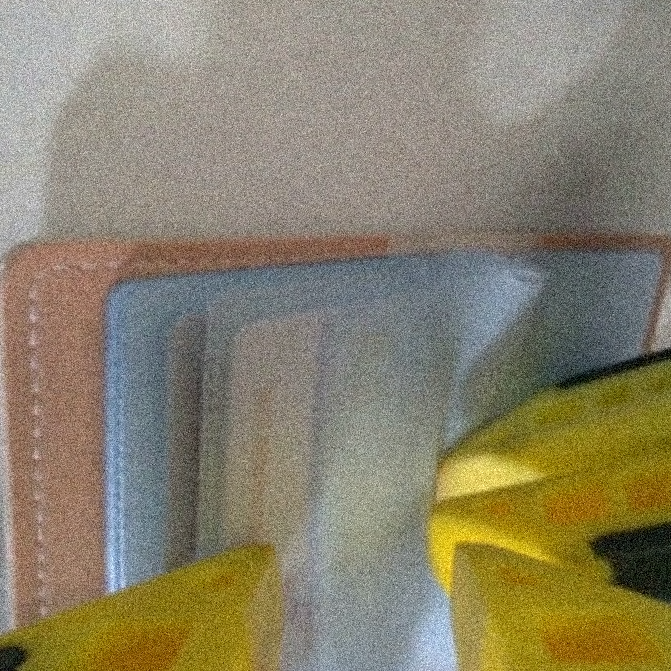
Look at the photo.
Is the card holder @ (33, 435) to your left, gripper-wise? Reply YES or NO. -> YES
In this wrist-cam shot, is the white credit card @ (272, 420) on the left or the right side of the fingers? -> left
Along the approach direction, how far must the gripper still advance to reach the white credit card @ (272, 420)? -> ~0.013 m
